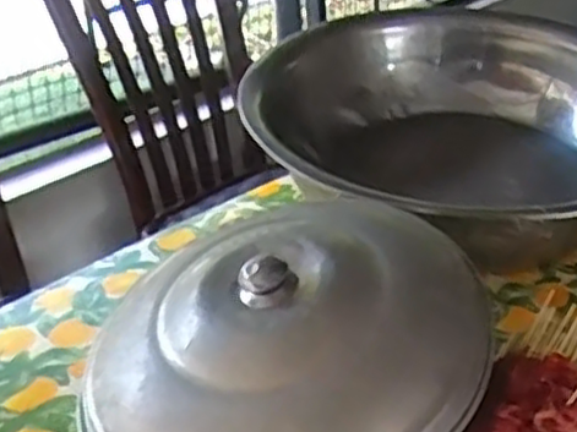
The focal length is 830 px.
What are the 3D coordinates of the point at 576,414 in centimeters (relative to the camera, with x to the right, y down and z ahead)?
(23.7, 16.4, 65.3)

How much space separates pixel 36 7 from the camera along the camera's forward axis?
1.674 metres

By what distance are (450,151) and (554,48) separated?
0.256 metres

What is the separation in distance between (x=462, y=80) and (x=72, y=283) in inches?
25.77

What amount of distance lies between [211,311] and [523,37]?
0.837 metres

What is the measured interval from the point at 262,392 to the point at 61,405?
31.8 centimetres

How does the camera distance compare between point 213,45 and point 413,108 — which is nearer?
point 413,108

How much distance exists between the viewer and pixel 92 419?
0.729 metres

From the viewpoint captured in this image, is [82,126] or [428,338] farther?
[82,126]

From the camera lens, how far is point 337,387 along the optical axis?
2.154 ft

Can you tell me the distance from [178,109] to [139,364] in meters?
1.086

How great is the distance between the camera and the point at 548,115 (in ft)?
4.237

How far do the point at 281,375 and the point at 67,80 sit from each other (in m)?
1.251

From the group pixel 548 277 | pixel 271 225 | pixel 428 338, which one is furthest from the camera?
pixel 548 277

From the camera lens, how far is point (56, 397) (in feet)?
2.961

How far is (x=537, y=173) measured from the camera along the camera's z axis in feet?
4.055

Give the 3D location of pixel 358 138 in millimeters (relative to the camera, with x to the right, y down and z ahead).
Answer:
(109, -118, 1276)

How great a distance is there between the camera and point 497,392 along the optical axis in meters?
0.709

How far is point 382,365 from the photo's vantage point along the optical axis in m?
0.662

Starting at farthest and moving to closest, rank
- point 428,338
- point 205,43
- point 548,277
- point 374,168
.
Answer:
point 205,43 > point 374,168 > point 548,277 > point 428,338

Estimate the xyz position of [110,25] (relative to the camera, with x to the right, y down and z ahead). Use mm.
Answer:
(-310, -344, 1586)

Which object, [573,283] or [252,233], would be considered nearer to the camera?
[252,233]

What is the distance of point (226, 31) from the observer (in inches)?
70.05
